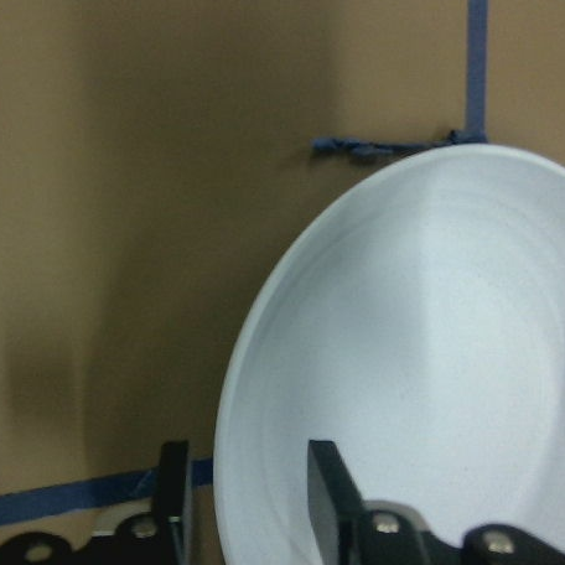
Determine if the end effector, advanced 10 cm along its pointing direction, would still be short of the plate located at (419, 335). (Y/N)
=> N
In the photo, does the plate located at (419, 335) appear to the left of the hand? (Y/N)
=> N
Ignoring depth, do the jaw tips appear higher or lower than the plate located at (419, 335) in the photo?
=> lower
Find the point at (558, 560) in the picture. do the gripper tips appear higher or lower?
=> higher
